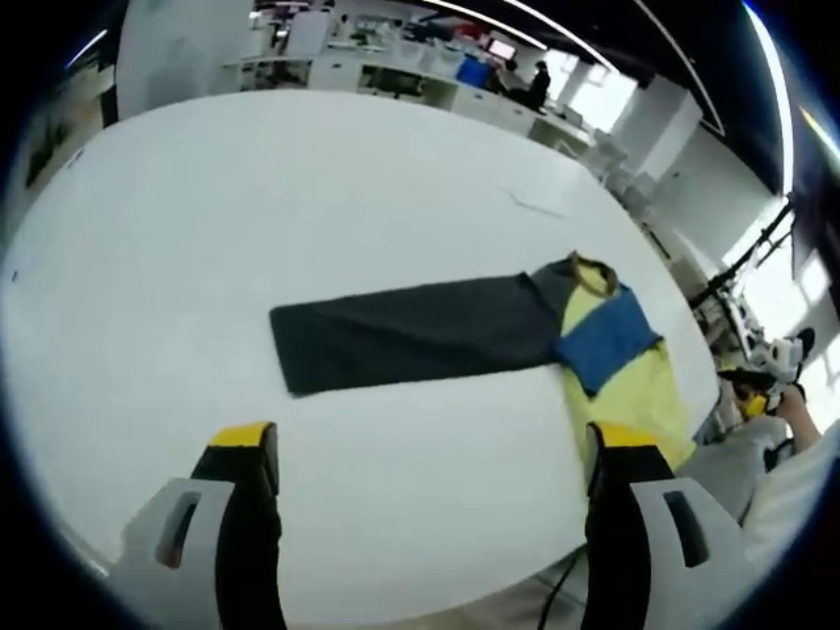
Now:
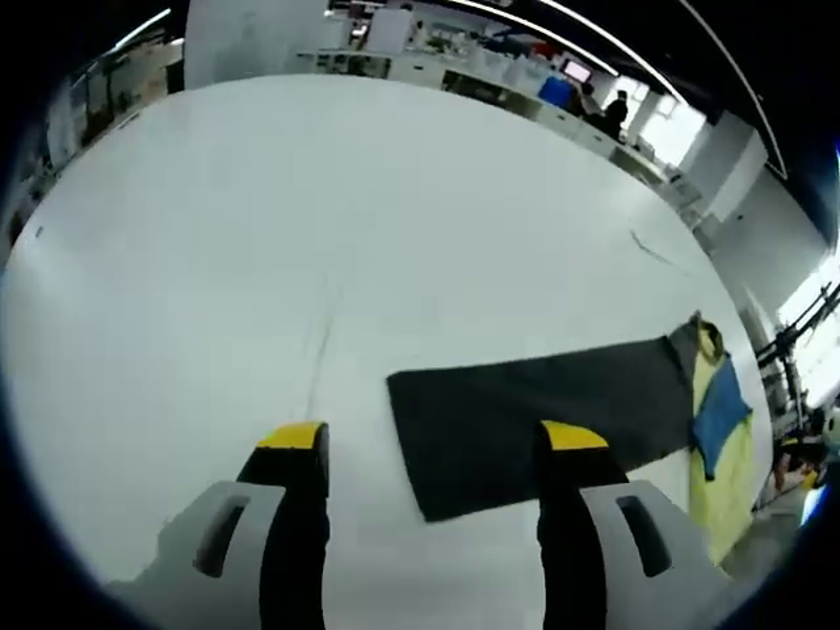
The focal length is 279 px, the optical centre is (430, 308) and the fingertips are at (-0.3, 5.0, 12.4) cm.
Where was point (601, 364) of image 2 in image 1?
[451, 295]
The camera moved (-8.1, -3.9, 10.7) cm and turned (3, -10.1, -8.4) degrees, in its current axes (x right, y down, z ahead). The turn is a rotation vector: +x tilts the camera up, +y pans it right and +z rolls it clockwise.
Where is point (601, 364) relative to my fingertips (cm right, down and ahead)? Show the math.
Same point in image 1: (451, 295)
Lens distortion: too large to triangulate
Estimated depth: about 20.2 cm
Right of the camera: about 14.6 cm
Down from the camera: about 4.7 cm
Offset = (right, down, depth) - fingertips = (14.6, 4.7, 20.2) - (-0.3, 5.0, 12.4) = (14.9, -0.3, 7.8) cm
Between the fingers? no
